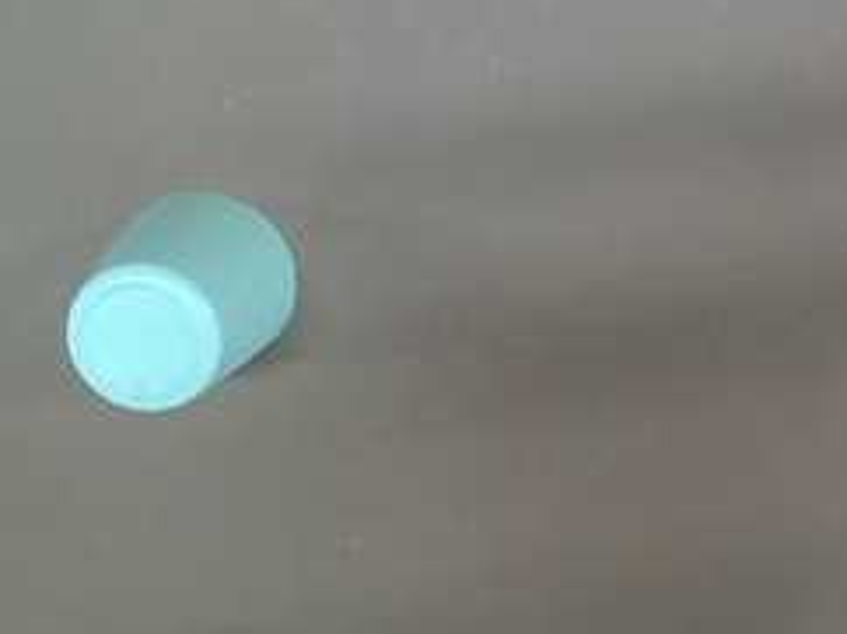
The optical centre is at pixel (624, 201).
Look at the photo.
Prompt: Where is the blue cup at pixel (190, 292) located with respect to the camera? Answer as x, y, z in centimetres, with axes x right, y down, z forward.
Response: (-15.6, 3.3, 48.6)

